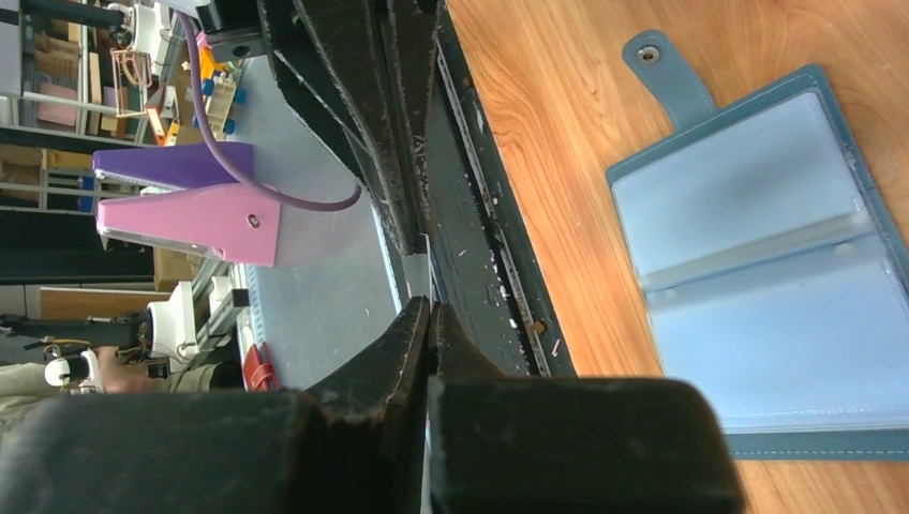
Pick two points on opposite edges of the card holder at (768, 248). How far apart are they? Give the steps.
True size ≈ 15.5 cm
Edges: (726, 107), (826, 457)
Size in pixels = sqrt((826 - 726)^2 + (457 - 107)^2) = 364 px
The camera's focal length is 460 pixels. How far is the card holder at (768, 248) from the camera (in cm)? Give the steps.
Depth = focal length * true size / size in pixels = 460 * 15.5 / 364 = 19.6 cm
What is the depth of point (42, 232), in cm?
339.3
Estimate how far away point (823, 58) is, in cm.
19.2
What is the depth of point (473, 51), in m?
0.352
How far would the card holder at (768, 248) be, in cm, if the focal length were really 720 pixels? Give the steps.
Depth = focal length * true size / size in pixels = 720 * 15.5 / 364 = 30.7 cm
